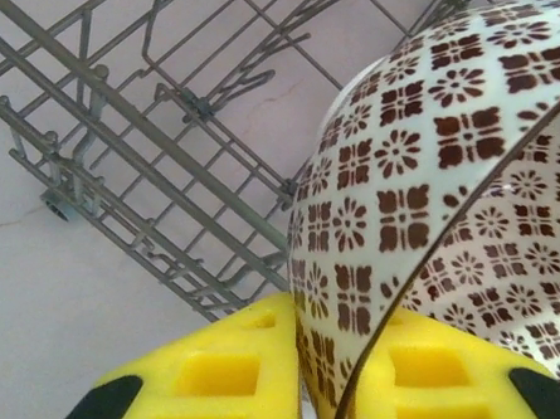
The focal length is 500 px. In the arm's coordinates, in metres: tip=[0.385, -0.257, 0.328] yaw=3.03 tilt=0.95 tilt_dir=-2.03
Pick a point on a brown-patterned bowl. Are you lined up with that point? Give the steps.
Brown-patterned bowl: at (470, 190)
Going straight down, the gripper lands at: (143, 347)
Gap right in the picture ≈ -0.004 m
Gap up in the picture ≈ 0.011 m
Picture right, in the arm's axes = (cos(yaw), sin(yaw)) = (cos(3.03), sin(3.03)) = (-0.994, 0.111)
Picture up, in the arm's axes = (-sin(yaw), cos(yaw)) = (-0.111, -0.994)
Move = gap right × picture right + gap up × picture up = -0.004 × (-0.994, 0.111) + 0.011 × (-0.111, -0.994) = (0.003, -0.011) m
Target = tip + move = (0.385, -0.257) + (0.003, -0.011) = (0.388, -0.268) m
Distance to move = √(0.003² + (-0.011)²) = 0.011 m
Lined up (within 0.02 m)? 0.011 < 0.02, so yes
